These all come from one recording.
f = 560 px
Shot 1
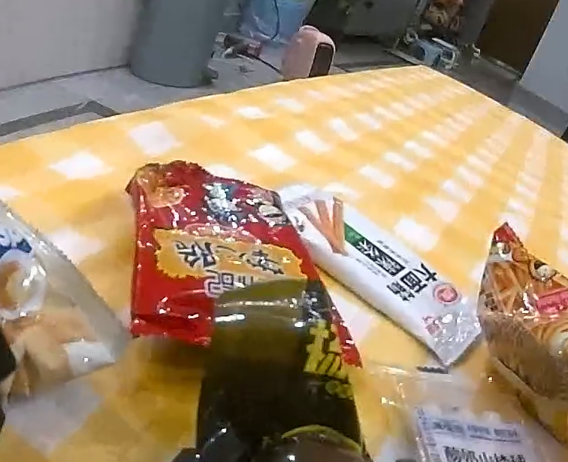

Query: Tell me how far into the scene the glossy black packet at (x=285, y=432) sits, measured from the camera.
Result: Around 0.117 m
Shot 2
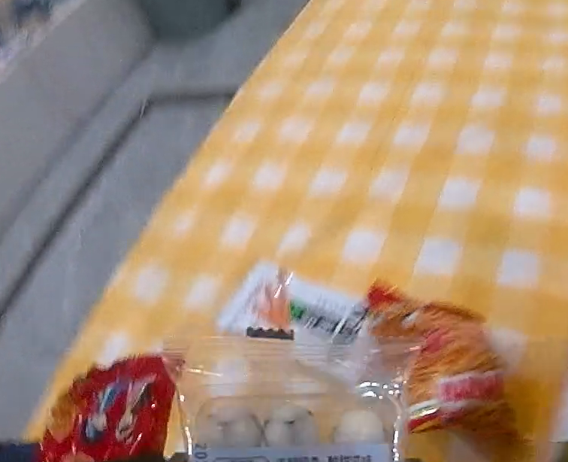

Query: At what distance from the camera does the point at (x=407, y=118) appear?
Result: Around 0.455 m
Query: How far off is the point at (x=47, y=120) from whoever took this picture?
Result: Around 1.490 m
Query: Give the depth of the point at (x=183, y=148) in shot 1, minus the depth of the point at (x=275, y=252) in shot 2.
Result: -0.069 m
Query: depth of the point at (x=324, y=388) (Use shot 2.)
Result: Around 0.123 m
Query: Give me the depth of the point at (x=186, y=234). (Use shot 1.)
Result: Around 0.207 m
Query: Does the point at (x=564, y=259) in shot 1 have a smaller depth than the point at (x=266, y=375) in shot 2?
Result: No
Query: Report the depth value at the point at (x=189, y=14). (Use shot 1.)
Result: Around 1.602 m
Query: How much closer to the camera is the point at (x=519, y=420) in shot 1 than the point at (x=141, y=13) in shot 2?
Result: 1.519 m
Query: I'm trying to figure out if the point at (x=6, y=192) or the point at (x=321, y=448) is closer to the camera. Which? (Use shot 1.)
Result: The point at (x=321, y=448)
